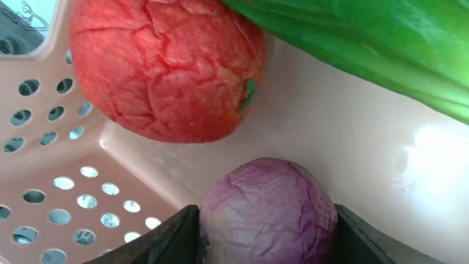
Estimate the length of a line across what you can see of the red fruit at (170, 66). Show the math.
Real size: about 6.5 cm
Edges: (73, 66), (262, 66)
Size in the image = 262 - 73 = 189 px
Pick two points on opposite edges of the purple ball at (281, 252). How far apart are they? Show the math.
Real size: about 5.0 cm
Edges: (199, 249), (334, 254)
Size in the image = sqrt((334 - 199)^2 + (254 - 249)^2) = 135 px
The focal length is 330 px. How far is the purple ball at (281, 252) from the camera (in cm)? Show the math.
Depth = focal length * real size / size in the image = 330 * 5.0 / 135 = 12.2 cm
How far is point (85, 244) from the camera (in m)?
0.144
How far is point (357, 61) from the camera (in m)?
0.091
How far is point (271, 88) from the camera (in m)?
0.150
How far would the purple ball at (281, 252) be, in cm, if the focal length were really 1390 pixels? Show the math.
Depth = focal length * real size / size in the image = 1390 * 5.0 / 135 = 51.5 cm
